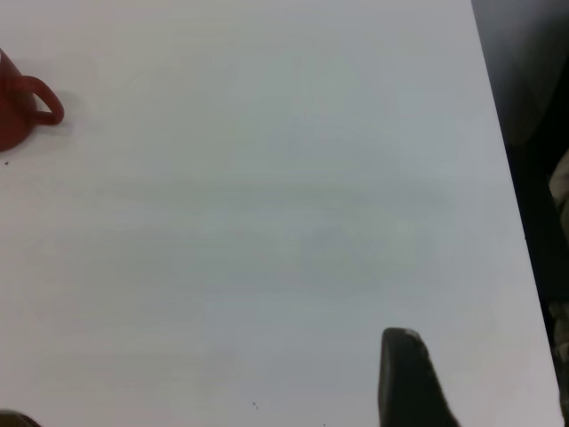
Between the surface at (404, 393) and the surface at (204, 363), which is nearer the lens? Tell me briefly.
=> The surface at (404, 393) is nearer the lens.
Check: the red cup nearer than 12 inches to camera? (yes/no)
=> No
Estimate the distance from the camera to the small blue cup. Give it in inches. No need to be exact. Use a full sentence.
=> I don't see the small blue cup anywhere in the frame.
